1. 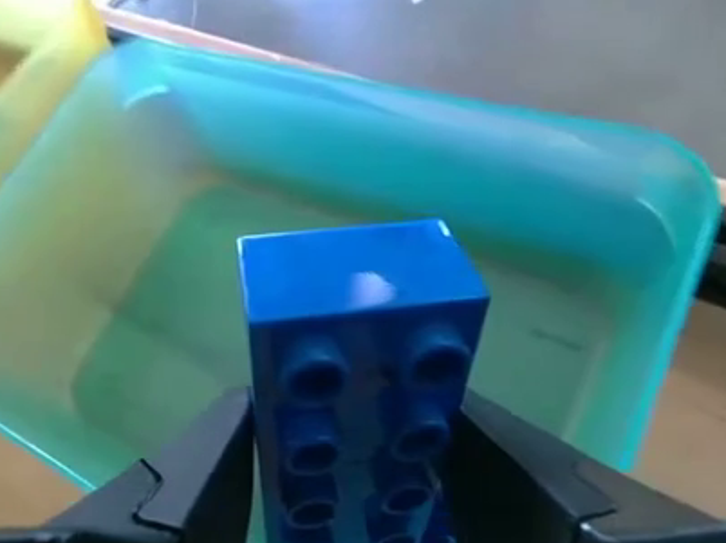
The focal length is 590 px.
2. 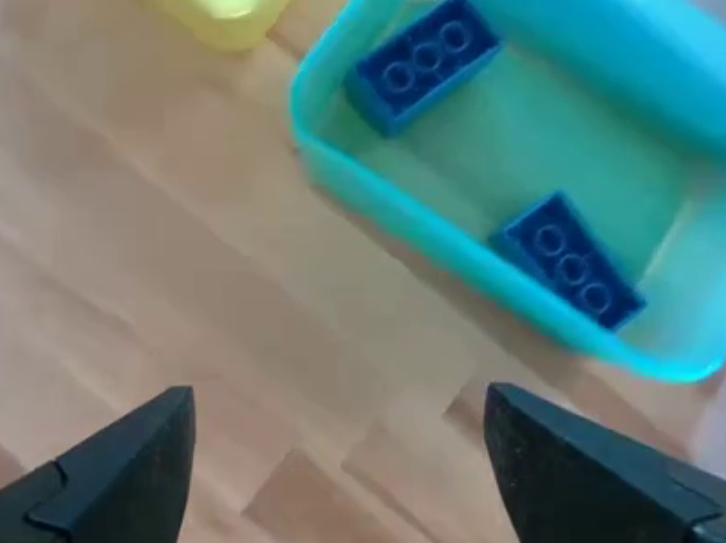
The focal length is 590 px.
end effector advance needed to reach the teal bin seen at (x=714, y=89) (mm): 164
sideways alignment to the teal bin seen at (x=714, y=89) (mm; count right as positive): +166
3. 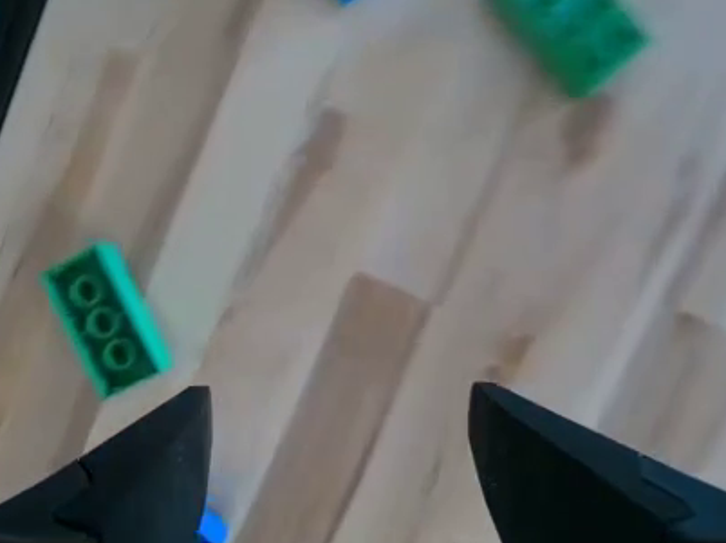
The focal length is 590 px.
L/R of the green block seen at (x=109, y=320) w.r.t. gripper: left
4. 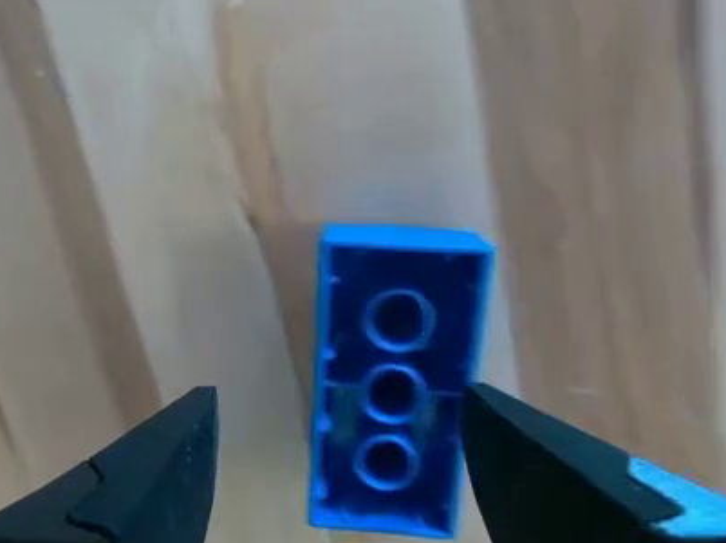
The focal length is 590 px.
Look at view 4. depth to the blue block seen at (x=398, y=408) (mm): 123
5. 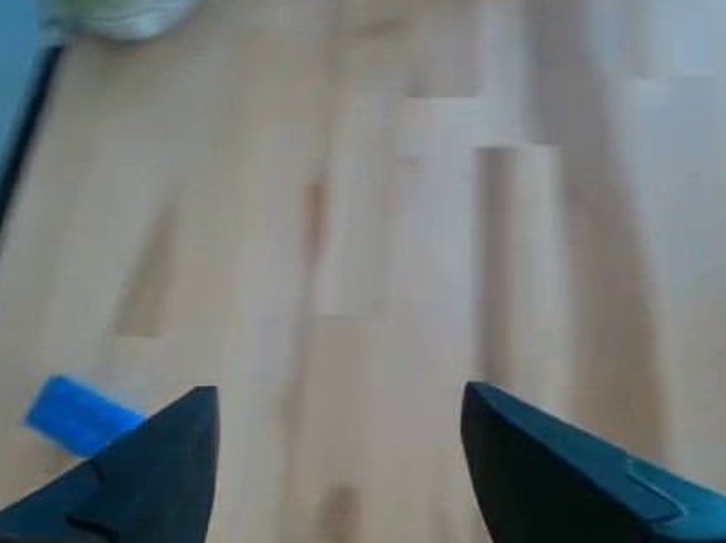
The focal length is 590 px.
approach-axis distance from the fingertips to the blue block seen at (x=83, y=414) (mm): 181
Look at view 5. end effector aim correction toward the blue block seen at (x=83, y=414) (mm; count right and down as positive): [-124, +110]
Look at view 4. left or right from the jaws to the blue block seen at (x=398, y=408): right
